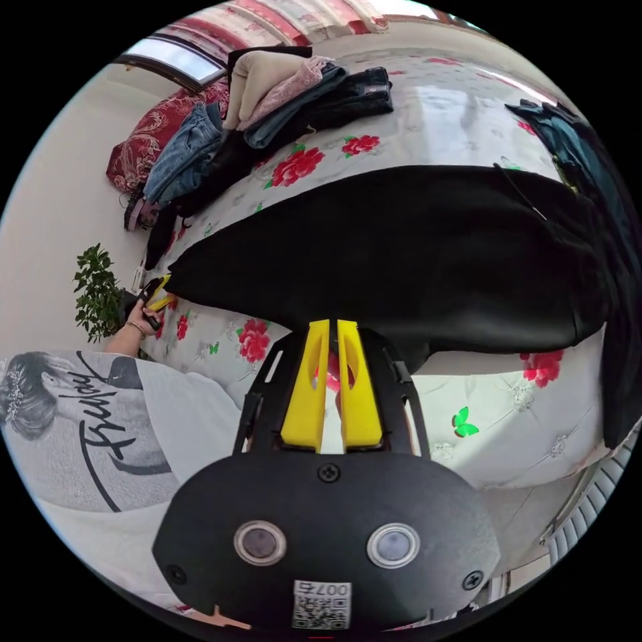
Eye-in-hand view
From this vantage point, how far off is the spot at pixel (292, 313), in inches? Relative to the camera, the spot at pixel (292, 313) sits at a depth of 13.0 inches.
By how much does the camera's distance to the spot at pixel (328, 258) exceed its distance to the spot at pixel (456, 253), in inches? Compared with the spot at pixel (456, 253), the spot at pixel (328, 258) is farther from the lens by 4.0 inches.
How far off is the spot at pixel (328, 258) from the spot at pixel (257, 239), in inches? From the spot at pixel (257, 239) to the spot at pixel (328, 258) it is 8.0 inches.
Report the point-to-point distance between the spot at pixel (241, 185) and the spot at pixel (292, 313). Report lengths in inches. From the spot at pixel (241, 185) to the spot at pixel (292, 313) it is 22.9 inches.
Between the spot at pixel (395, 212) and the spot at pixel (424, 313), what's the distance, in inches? In the real scene, the spot at pixel (395, 212) and the spot at pixel (424, 313) are separated by 6.5 inches, point to point.
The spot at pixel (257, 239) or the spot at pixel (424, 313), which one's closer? Of the two, the spot at pixel (424, 313) and the spot at pixel (257, 239), the one nearest the camera is the spot at pixel (424, 313).
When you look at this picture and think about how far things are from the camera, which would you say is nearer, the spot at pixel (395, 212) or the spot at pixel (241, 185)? Between the spot at pixel (395, 212) and the spot at pixel (241, 185), the one that comes first in depth is the spot at pixel (395, 212).
